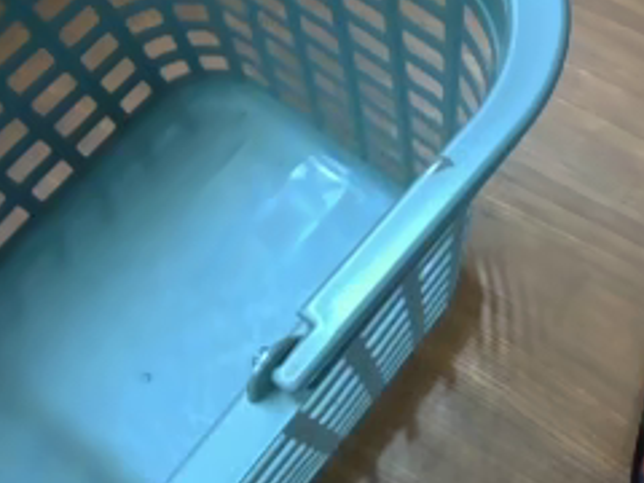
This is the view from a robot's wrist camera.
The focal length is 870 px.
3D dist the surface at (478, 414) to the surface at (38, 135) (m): 0.304
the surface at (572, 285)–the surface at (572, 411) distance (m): 0.079
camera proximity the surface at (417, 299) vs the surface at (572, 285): surface at (417, 299)
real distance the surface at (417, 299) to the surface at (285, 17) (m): 0.176
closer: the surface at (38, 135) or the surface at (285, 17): surface at (285, 17)
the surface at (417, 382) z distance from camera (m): 0.525
